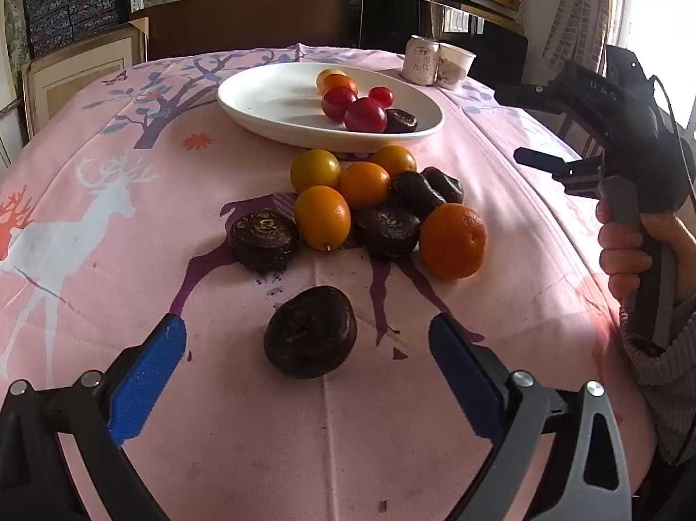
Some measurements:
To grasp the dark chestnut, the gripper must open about 4.3 cm.
